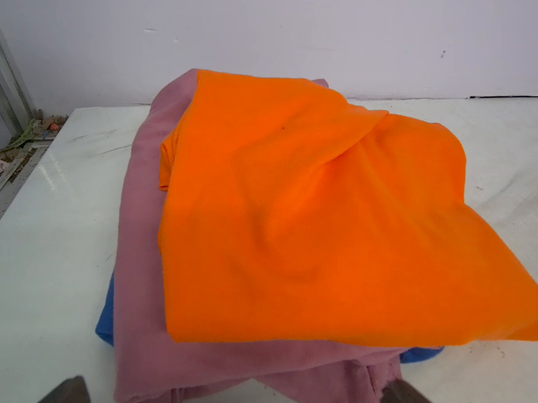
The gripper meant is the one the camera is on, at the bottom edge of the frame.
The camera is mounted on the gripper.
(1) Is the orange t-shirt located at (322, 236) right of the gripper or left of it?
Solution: right
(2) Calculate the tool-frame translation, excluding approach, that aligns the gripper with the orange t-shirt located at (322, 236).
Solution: right by 3.8 centimetres, then up by 2.1 centimetres
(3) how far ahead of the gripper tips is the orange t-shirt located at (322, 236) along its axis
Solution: 5.9 centimetres
